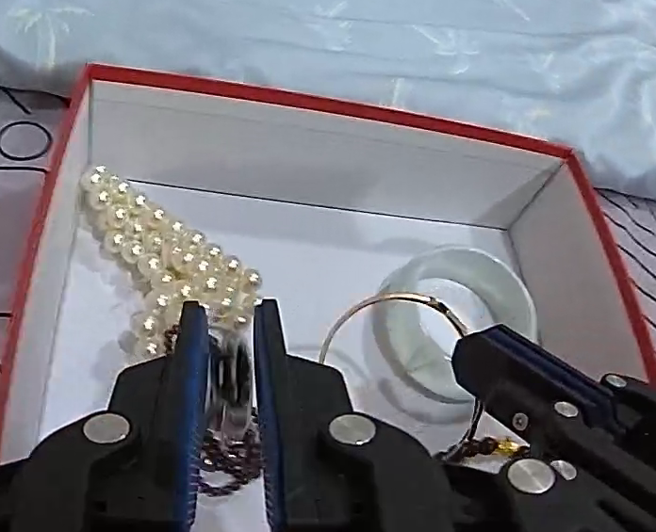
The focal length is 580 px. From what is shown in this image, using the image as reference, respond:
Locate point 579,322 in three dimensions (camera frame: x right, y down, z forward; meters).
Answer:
(0.118, 0.030, 0.255)

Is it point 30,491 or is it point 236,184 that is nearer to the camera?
point 30,491

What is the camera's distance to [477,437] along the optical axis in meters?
0.239

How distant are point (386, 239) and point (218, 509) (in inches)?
5.92

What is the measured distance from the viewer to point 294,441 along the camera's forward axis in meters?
0.084

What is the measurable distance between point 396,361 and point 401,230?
0.072m

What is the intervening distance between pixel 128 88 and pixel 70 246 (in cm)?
6.6

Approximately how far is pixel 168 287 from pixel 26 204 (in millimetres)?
81

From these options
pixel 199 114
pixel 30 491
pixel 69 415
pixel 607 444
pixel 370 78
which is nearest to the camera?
pixel 30 491

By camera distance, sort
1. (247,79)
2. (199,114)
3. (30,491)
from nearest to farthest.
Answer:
(30,491) < (199,114) < (247,79)

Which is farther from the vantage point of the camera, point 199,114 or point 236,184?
point 236,184

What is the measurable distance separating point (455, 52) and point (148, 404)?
1.010 ft

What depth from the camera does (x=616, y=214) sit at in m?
0.357

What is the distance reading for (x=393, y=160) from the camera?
259 mm

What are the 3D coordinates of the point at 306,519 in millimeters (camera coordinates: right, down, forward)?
(-2, 33, 71)

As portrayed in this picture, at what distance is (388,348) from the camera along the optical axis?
0.250 m

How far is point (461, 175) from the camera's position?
0.272 metres

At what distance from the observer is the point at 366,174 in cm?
26.5

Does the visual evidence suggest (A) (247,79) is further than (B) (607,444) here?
Yes

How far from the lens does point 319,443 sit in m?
0.083

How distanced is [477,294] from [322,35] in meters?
0.160

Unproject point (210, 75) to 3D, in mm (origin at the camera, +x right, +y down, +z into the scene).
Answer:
(-53, -87, 251)

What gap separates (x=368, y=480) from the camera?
0.075 m
